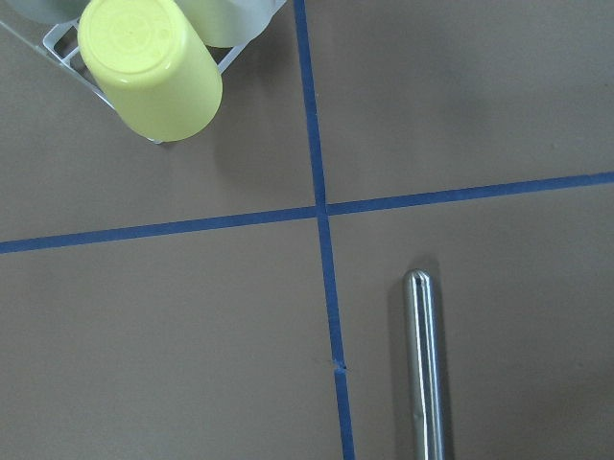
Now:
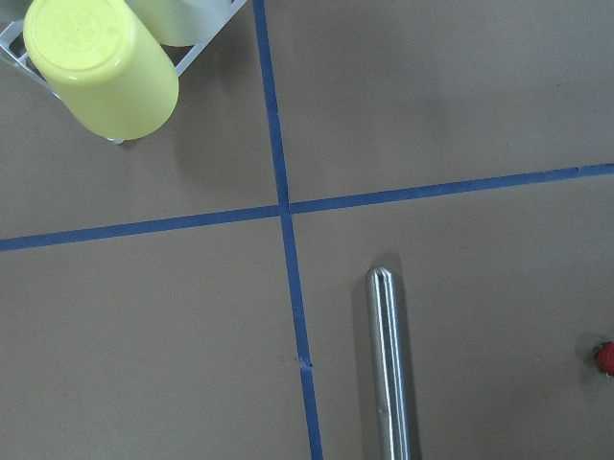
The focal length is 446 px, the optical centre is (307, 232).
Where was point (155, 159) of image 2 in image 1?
[194, 159]
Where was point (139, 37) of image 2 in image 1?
[189, 39]
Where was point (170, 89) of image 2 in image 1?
[214, 91]
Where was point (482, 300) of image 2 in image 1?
[521, 306]
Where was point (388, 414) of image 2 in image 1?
[423, 419]
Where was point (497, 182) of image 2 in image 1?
[540, 186]
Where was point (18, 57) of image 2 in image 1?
[63, 58]
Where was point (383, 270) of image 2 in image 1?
[421, 274]
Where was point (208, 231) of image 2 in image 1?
[245, 231]
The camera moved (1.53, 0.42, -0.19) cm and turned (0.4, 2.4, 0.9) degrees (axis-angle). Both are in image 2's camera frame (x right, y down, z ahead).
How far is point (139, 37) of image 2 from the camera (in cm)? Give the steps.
In image 1: (189, 39)
Lens distortion: small
Without the rotation = (189, 39) rotated by (-0.4, -2.4, -0.9) degrees = (166, 42)
Shift in x = 166 - 139 = 27 px
Pixels from centre = 166 - 307 = -141 px
Depth = (focal length × move right - pixels from centre × move ahead) / shift = (446 × 1.53 - (-141) × (-0.19)) / 27 = (682.38 - 26.79) / 27 = 655.59 / 27 = 24.3 cm
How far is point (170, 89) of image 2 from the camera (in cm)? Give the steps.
In image 1: (214, 91)
Lens distortion: small
Without the rotation = (214, 91) rotated by (-0.4, -2.4, -0.9) degrees = (192, 95)
Shift in x = 192 - 170 = 22 px
Pixels from centre = 192 - 307 = -115 px
Depth = (focal length × move right - pixels from centre × move ahead) / shift = (446 × 1.53 - (-115) × (-0.19)) / 22 = (682.38 - 21.85) / 22 = 660.53 / 22 = 30.0 cm
